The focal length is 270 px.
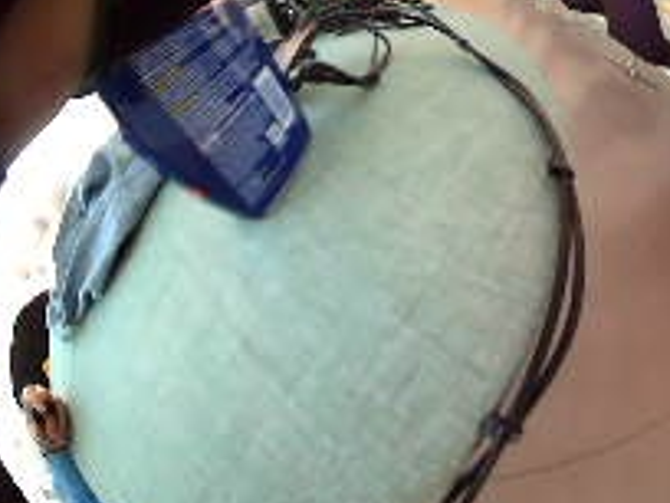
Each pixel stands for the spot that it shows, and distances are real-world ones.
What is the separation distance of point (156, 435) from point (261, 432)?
87mm

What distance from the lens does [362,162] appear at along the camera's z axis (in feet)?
0.476

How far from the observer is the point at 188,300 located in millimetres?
146

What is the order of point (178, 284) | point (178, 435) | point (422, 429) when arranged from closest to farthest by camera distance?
1. point (422, 429)
2. point (178, 435)
3. point (178, 284)

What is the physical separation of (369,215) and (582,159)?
0.131m

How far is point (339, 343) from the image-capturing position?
0.110 meters

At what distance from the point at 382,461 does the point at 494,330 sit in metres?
0.067

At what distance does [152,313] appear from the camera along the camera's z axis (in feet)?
0.514

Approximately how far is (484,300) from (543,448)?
2.76 inches

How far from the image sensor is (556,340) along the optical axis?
8.1 cm

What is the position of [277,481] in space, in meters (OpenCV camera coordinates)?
(-0.028, 0.102, 0.089)

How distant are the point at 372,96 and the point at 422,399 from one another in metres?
0.185

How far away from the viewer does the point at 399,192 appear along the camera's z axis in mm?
131

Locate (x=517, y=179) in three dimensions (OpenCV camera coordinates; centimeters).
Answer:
(9.1, -3.7, 11.2)

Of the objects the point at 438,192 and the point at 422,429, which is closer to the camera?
the point at 422,429

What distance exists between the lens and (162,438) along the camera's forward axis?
115mm

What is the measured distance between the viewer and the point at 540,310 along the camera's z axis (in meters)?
0.085

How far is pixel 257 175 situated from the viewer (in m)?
0.145

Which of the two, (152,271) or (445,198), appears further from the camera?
(152,271)

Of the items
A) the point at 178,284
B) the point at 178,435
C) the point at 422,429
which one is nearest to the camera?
the point at 422,429

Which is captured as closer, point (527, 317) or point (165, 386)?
point (527, 317)

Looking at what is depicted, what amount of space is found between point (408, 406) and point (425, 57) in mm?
243

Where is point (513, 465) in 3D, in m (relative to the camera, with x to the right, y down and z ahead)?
(0.068, 0.084, 0.066)
